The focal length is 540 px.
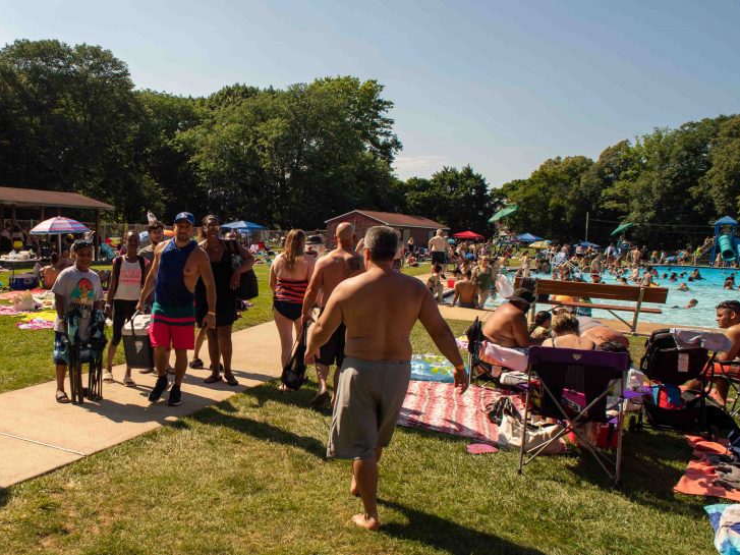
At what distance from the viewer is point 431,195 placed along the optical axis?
5895 centimetres

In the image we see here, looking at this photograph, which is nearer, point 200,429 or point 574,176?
point 200,429

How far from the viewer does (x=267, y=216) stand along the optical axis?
166 ft

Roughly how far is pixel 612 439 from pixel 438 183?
5682 centimetres

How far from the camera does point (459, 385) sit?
11.7 ft

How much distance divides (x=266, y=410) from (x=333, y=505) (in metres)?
1.94

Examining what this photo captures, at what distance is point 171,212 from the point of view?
51990mm

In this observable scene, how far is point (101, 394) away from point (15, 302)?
21.7ft

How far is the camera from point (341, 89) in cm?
5774

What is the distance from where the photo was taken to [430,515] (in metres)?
3.55

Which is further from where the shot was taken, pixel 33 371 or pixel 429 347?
pixel 429 347

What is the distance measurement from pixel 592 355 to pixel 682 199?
5540cm

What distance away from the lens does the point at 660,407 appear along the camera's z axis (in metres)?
5.15

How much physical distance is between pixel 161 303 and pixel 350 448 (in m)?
2.77

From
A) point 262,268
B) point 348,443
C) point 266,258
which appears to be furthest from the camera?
point 266,258

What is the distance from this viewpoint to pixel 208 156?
158ft

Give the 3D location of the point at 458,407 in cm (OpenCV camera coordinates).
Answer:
(95, 140, 579)

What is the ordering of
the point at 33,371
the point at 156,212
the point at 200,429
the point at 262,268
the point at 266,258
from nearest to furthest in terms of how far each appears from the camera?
the point at 200,429
the point at 33,371
the point at 262,268
the point at 266,258
the point at 156,212

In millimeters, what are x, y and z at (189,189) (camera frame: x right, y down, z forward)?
(-17363, -8443, 52195)

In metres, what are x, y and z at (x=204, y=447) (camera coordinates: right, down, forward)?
(-1.35, 1.39, 4.41)

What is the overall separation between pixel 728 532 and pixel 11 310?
11549 millimetres

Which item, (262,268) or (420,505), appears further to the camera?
(262,268)

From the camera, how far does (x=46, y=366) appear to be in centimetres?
652
